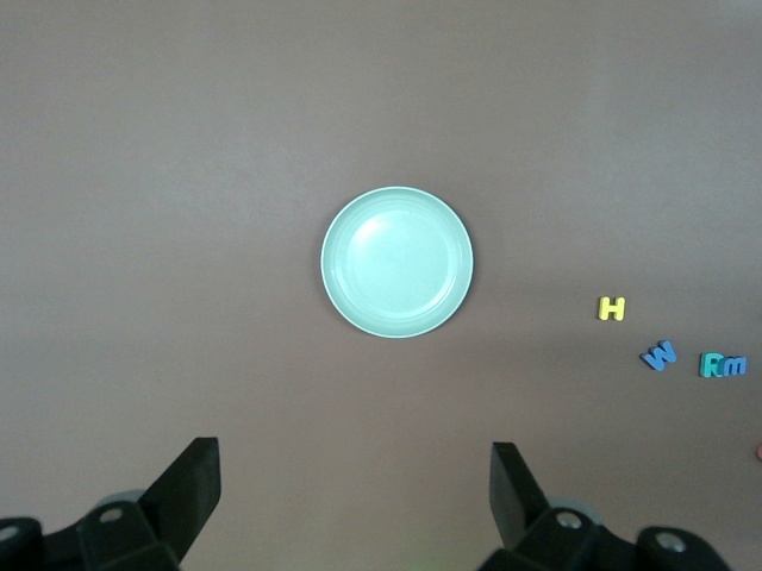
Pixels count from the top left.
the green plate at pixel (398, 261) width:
20.1 centimetres.
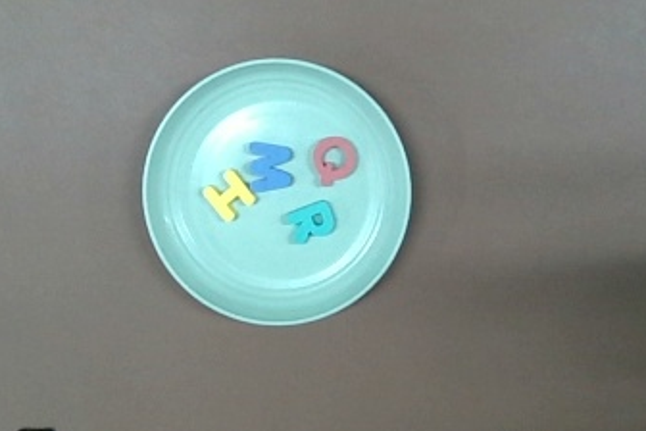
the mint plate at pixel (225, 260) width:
20.1 centimetres.
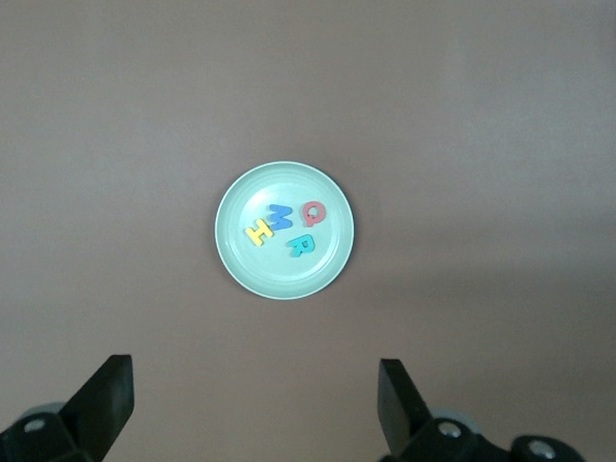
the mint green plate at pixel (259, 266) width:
20.1 centimetres.
